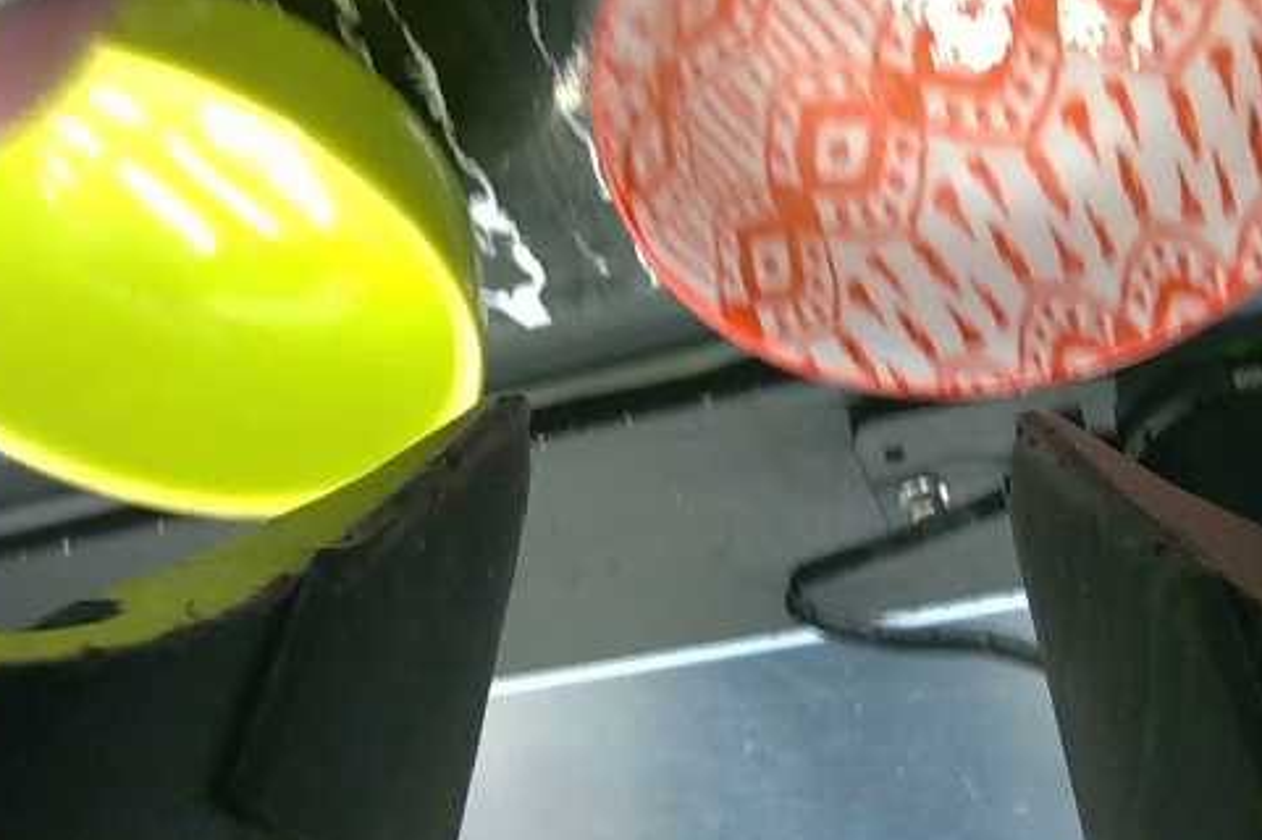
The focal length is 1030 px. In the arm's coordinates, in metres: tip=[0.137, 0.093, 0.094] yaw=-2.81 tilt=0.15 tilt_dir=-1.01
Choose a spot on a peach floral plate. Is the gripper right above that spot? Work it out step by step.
Peach floral plate: pixel (1008, 14)
Spot straight below the gripper: (770, 220)
Offset right in the image: about 0.044 m
Offset up in the image: about 0.025 m
Image right, in the arm's axes = (cos(yaw), sin(yaw)) = (cos(-2.81), sin(-2.81)) = (-0.946, -0.326)
Image up, in the arm's axes = (-sin(yaw), cos(yaw)) = (0.326, -0.946)
Move = offset right * image right + offset up * image up = 0.044 * (-0.946, -0.326) + 0.025 * (0.326, -0.946) = (-0.033, -0.038) m
New position = tip + move = (0.137, 0.093) + (-0.033, -0.038) = (0.104, 0.055) m
Distance to move = sqrt((-0.033)^2 + (-0.038)^2) = 0.050 m
Lined up (within 0.02 m)? 0.050 >= 0.02, so no
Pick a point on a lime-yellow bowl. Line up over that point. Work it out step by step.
Lime-yellow bowl: pixel (198, 282)
Spot straight below the gripper: (770, 220)
Offset right in the image: about -0.124 m
Offset up in the image: about -0.029 m
Image right, in the arm's axes = (cos(yaw), sin(yaw)) = (cos(-2.81), sin(-2.81)) = (-0.946, -0.326)
Image up, in the arm's axes = (-sin(yaw), cos(yaw)) = (0.326, -0.946)
Move = offset right * image right + offset up * image up = -0.124 * (-0.946, -0.326) + (-0.029) * (0.326, -0.946) = (0.108, 0.068) m
New position = tip + move = (0.137, 0.093) + (0.108, 0.068) = (0.245, 0.161) m
Distance to move = sqrt(0.108^2 + 0.068^2) = 0.128 m
Lined up before the move (within 0.02 m)? 0.128 >= 0.02, so no
